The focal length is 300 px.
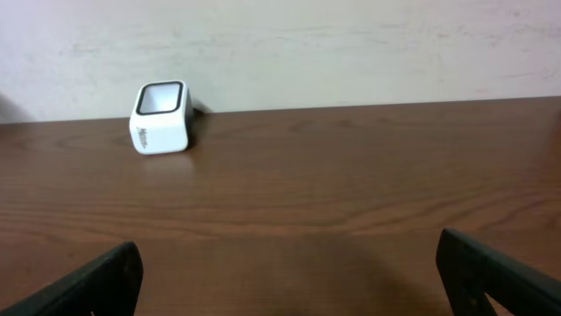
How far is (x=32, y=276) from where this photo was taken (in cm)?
29.6

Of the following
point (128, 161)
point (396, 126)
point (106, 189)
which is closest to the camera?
point (106, 189)

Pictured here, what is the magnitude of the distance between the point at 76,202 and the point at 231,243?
235 millimetres

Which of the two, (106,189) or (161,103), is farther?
(161,103)

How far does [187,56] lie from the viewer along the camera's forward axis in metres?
0.565

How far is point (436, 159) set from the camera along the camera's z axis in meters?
0.425

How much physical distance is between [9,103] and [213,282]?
0.665 m

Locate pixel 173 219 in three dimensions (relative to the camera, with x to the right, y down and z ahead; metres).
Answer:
(-0.128, 0.074, 0.353)

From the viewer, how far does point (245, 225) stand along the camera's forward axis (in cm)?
33.8

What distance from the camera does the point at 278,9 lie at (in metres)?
0.519

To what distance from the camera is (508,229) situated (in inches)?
12.10

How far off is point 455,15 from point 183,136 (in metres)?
0.520

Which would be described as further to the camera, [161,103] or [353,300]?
[161,103]

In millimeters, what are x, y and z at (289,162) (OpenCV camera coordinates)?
(14, 7, 443)

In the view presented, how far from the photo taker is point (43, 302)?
59 millimetres

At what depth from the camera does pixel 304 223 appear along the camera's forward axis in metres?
0.334

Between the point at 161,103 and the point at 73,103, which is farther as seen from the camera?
the point at 73,103

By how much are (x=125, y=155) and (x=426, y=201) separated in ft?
1.522

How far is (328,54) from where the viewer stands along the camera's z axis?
22.00 inches

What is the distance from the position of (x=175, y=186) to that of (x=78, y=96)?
0.382m

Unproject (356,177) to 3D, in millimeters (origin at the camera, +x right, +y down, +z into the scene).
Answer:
(104, 26, 401)

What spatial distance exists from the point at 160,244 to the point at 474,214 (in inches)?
13.78

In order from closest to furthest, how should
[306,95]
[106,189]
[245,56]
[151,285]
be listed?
[151,285]
[106,189]
[245,56]
[306,95]
